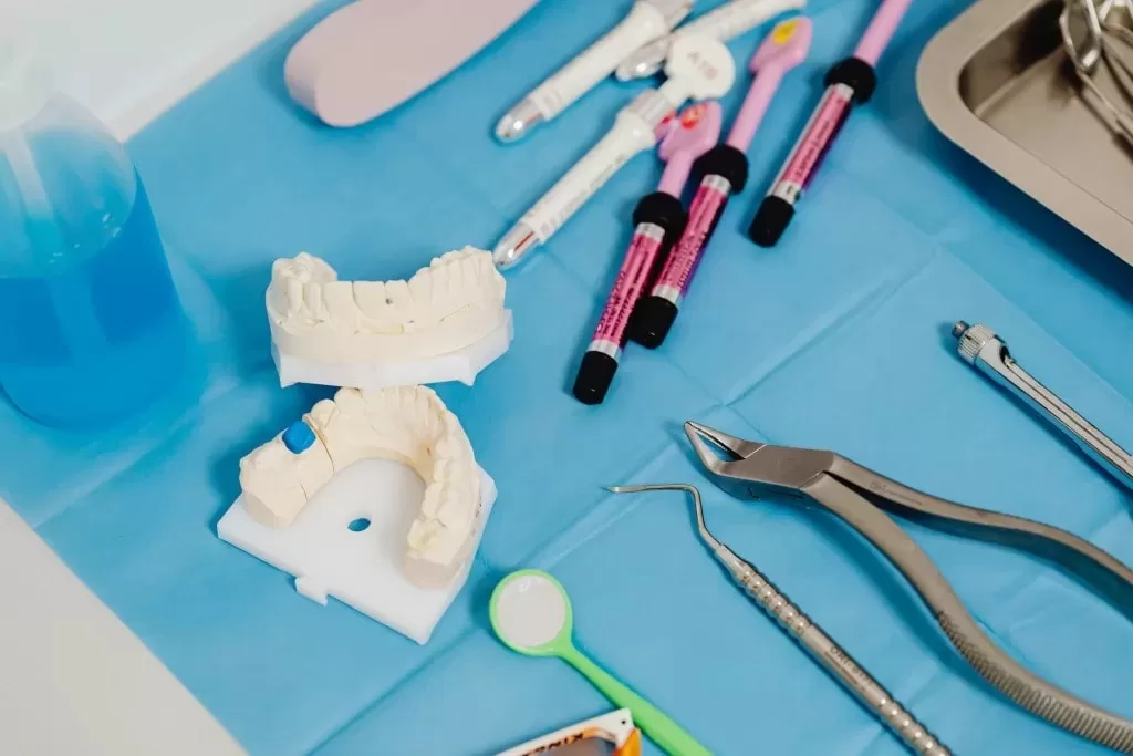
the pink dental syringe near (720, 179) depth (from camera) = 21.3 in.
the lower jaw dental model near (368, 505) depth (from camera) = 19.4 in.
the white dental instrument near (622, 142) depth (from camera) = 21.6 in.
